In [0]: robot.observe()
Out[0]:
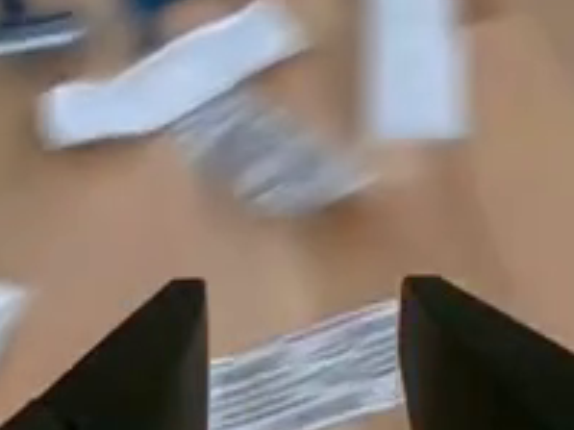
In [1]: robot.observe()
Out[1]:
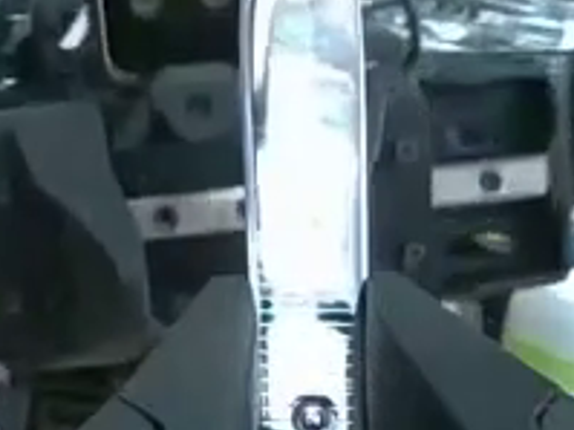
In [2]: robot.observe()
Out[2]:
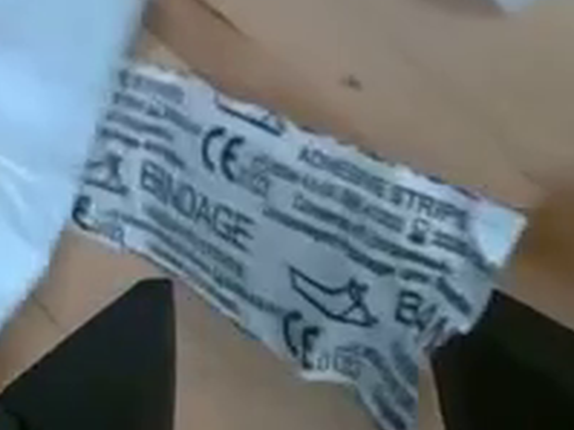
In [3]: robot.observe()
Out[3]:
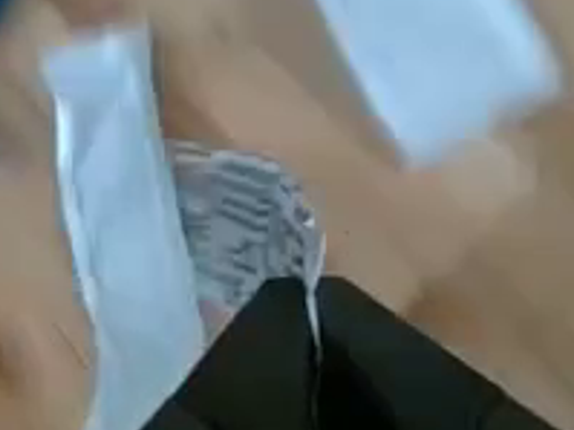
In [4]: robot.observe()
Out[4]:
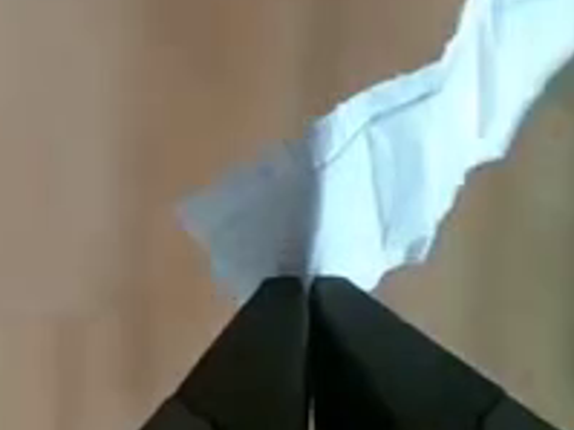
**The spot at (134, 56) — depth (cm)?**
19.7 cm

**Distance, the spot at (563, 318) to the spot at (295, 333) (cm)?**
18.2 cm

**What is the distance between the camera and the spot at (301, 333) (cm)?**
8.9 cm

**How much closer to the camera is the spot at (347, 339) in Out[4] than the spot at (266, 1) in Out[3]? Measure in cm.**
7.7 cm

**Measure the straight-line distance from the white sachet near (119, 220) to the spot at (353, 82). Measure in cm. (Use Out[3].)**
5.2 cm

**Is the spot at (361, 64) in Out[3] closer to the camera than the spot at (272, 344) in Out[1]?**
No

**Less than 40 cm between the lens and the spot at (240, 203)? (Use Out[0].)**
Yes

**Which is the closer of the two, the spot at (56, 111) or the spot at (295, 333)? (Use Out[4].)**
The spot at (295, 333)

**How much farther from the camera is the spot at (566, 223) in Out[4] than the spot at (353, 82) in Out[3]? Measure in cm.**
8.7 cm

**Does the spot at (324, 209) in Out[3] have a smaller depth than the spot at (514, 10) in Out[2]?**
No

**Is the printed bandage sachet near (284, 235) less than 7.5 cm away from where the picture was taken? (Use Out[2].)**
No

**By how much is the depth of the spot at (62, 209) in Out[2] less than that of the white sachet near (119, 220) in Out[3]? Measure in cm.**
4.7 cm

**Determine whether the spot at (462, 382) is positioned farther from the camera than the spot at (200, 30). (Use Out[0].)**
No

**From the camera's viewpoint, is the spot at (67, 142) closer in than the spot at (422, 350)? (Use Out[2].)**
No

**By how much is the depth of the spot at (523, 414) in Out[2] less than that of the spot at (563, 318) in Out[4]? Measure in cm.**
17.2 cm

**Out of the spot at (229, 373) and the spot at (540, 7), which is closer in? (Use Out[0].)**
The spot at (229, 373)

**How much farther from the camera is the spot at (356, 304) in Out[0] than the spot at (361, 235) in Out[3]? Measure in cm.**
10.1 cm

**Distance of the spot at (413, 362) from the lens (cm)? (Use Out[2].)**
10.9 cm

